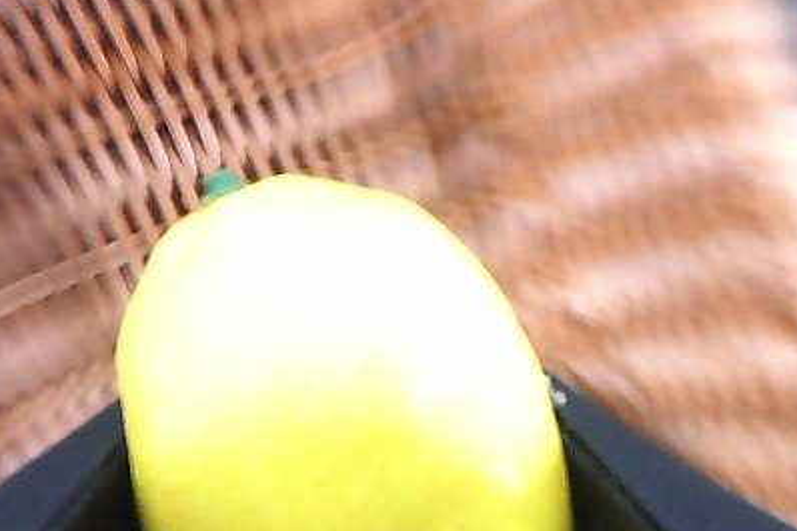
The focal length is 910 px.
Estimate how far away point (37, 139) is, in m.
0.19
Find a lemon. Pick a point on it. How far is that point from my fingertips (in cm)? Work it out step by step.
Where the fingertips would meet: pixel (350, 399), depth ~ 13.3 cm
Lemon: pixel (343, 435), depth ~ 8.5 cm
Ahead = object depth - fingertip depth = 8.5 - 13.3 = -4.8 cm
Right of the fingertips ~ -0.1 cm
Down from the fingertips ~ -0.6 cm
Straight-line distance = sqrt(ahead**2 + right**2 + down**2) = sqrt((-4.8)**2 + (-0.1)**2 + (-0.6)**2) = 4.8 cm
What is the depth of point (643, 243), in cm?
18.4
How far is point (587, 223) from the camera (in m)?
0.19
